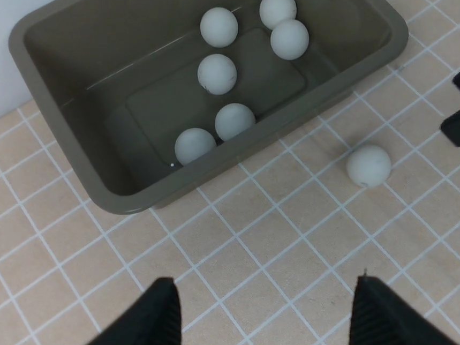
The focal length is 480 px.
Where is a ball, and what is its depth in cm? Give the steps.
Pixel: (368, 165)
Endpoints: (346, 166), (391, 166)
Apparent span = 391 - 346 = 45 px
Real span: about 4.0 cm
Depth = focal length * real span / apparent span = 480 * 4.0 / 45 = 42.7 cm
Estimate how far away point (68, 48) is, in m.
0.472
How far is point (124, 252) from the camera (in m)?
0.447
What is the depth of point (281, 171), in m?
0.472
